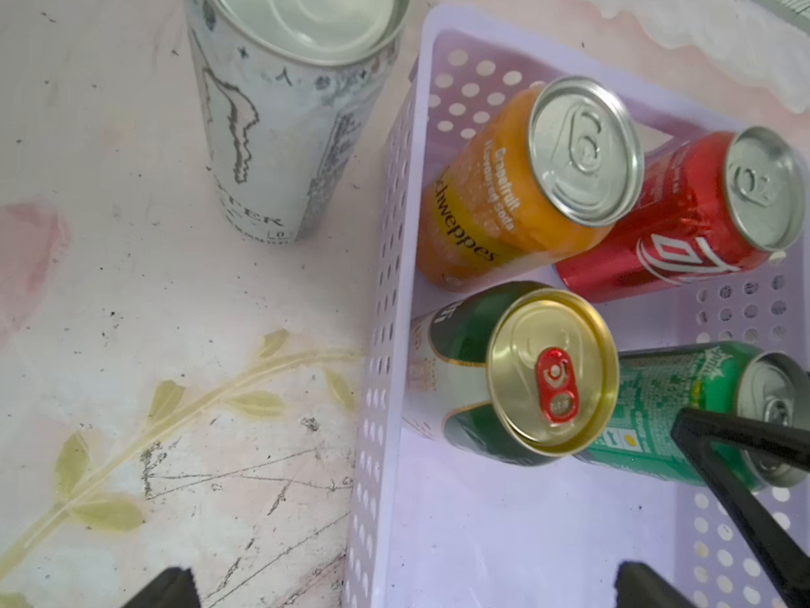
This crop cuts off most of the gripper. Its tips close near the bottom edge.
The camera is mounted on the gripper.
jaw alignment to the slim silver-white can at <293, 47> ... 0.026 m left, then 0.099 m up.
in-hand camera vertical offset from the tool axis to the gold-topped can at <510, 391> ... 0.007 m up.
TCP lateral offset to the gold-topped can at <510, 391> ... 0.036 m right.
L/R offset from the fingertips to the basket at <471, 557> ... 0.040 m right.
fingers to the slim silver-white can at <293, 47> forward along the gripper's pointing direction ... 0.058 m.
